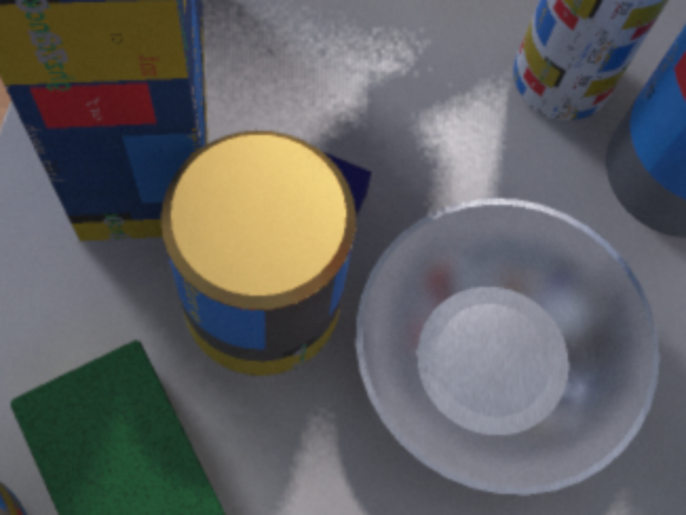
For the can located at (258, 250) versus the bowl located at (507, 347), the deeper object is the bowl.
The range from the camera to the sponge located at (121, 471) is 430 mm.
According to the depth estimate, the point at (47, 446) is 432 mm from the camera.
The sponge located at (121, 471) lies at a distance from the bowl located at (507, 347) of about 186 mm.
